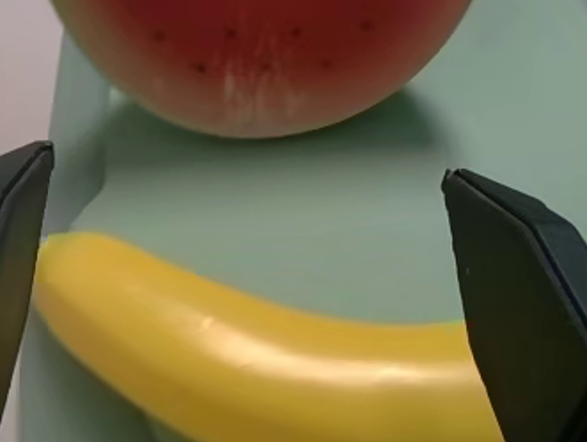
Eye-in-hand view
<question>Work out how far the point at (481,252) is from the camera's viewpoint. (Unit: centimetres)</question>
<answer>11.7 centimetres.</answer>
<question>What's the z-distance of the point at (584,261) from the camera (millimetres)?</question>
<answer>99 millimetres.</answer>
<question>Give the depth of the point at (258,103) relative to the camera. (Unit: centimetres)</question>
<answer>22.5 centimetres.</answer>
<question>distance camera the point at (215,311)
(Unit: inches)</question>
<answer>6.5 inches.</answer>
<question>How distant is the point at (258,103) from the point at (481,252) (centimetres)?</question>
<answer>12.3 centimetres.</answer>
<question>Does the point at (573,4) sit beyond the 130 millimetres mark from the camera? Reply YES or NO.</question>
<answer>YES.</answer>
